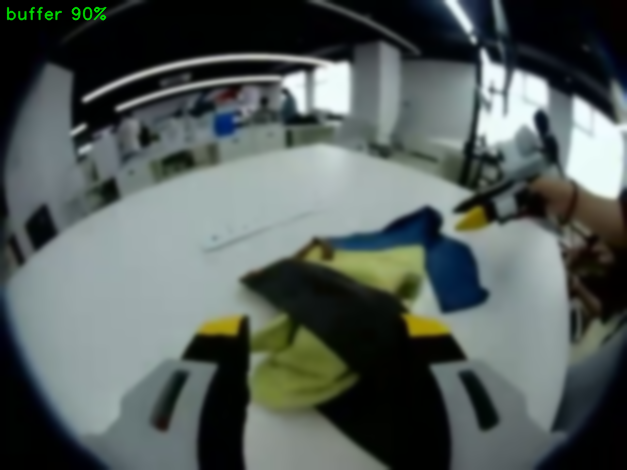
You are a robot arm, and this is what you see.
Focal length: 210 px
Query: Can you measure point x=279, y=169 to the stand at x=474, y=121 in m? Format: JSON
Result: {"value_m": 0.82}
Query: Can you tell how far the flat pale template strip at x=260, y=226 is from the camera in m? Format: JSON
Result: {"value_m": 0.37}
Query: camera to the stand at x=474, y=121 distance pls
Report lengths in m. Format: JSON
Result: {"value_m": 0.60}
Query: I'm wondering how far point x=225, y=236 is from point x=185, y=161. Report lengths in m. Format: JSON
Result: {"value_m": 4.49}
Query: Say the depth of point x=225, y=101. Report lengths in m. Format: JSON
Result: {"value_m": 4.64}
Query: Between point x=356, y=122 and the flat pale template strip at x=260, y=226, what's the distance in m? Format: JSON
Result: {"value_m": 2.41}
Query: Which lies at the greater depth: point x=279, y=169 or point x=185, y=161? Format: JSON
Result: {"value": "point x=185, y=161"}
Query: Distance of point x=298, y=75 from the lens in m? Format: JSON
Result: {"value_m": 4.96}
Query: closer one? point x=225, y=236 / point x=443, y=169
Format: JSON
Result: {"value": "point x=225, y=236"}
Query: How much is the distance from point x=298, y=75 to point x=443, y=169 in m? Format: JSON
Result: {"value_m": 5.48}
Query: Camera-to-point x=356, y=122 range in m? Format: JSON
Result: {"value_m": 2.31}
